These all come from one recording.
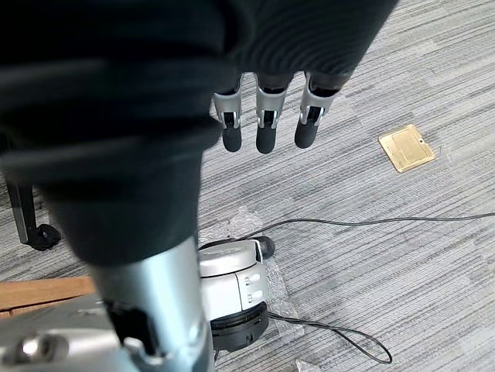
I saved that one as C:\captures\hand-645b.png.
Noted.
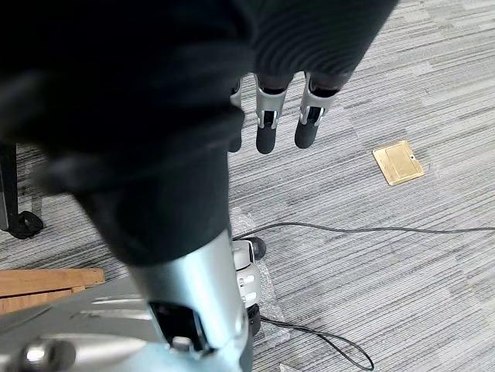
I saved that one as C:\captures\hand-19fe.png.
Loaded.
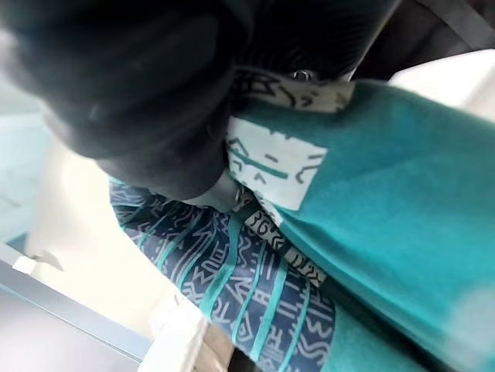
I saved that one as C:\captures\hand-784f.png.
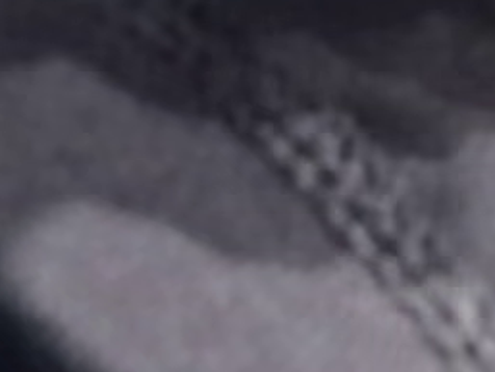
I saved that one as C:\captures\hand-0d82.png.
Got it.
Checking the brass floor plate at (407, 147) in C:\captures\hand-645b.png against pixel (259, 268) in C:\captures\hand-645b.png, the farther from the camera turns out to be the brass floor plate at (407, 147) in C:\captures\hand-645b.png.
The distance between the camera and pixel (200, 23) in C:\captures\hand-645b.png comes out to 0.070 m.
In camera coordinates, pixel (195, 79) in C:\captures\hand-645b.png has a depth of 0.079 m.
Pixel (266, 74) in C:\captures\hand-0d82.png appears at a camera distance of 0.069 m.
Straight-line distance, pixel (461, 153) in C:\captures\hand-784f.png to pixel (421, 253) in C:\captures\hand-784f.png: 0.031 m.
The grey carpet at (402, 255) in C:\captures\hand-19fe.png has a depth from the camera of 0.653 m.
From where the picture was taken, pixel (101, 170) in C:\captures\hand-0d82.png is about 0.060 m away.
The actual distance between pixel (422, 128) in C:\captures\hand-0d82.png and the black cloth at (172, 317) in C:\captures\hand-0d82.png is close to 0.040 m.
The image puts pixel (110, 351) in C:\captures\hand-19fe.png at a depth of 0.124 m.
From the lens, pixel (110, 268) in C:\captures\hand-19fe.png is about 0.620 m away.
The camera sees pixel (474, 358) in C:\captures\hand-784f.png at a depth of 0.081 m.
